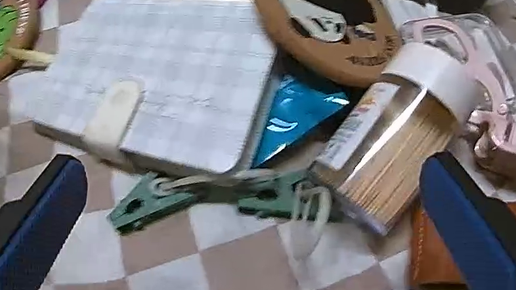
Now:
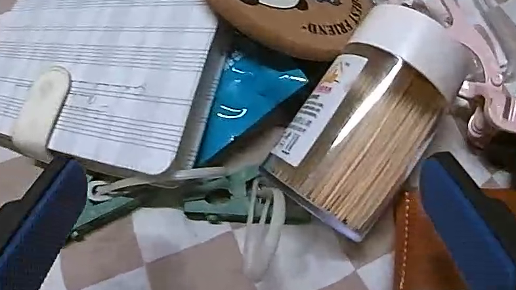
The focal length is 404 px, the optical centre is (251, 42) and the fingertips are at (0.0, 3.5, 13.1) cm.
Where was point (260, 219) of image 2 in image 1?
[303, 216]
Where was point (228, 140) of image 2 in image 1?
[279, 148]
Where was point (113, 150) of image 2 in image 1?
[183, 152]
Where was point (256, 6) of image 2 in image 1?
[309, 39]
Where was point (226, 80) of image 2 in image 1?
[279, 98]
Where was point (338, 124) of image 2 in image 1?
[372, 138]
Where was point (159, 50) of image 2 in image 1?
[223, 69]
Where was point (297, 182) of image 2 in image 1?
[336, 184]
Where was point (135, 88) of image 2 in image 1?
[202, 100]
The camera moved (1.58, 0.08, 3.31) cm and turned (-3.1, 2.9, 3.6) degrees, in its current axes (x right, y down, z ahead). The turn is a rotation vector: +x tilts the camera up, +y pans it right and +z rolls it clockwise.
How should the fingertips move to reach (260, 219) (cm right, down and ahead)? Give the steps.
In image 1: (303, 216)
Lens distortion: significant, but it mostly cancels in the depth
Without the rotation = (303, 216) rotated by (3.1, -2.9, -3.6) degrees = (291, 187)
Disparity in y = 187 − 219 = -32 px
Pixels from centre = 187 − 42 = 145 px
Depth = (focal length × move down − pixels from centre × move ahead) ÷ disparity = (404 × 0.08 − 145 × 3.31) ÷ (-32) = (32.32 − 479.95) ÷ (-32) = -447.63 ÷ (-32) = 14.0 cm
Right of the camera ≈ 0.4 cm
Down from the camera ≈ 6.6 cm
From the fingertips = (right, down, depth) − fingertips = (0.4, 6.6, 14.0) − (0.0, 3.5, 13.1) = (0.4, 3.1, 0.9) cm
Between the fingers? no
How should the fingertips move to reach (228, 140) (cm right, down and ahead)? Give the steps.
In image 1: (279, 148)
Lens distortion: small
Without the rotation = (279, 148) rotated by (3.1, -2.9, -3.6) degrees = (264, 123)
Disparity in x = 264 − 228 = 36 px
Pixels from centre = 264 − 251 = 13 px
Depth = (focal length × move right − pixels from centre × move ahead) ÷ disparity = (404 × 1.58 − 13 × 3.31) ÷ 36 = (638.32 − 43.03) ÷ 36 = 595.29 ÷ 36 = 16.5 cm
Right of the camera = (x − centre x) × depth ÷ focal length = (228 − 251) × 16.5 ÷ 404 = -0.9 cm
Down from the camera = (y − centre y) × depth ÷ focal length = (140 − 42) × 16.5 ÷ 404 = 4.0 cm
From the fingertips = (right, down, depth) − fingertips = (-0.9, 4.0, 16.5) − (0.0, 3.5, 13.1) = (-0.9, 0.5, 3.4) cm
Between the fingers? no
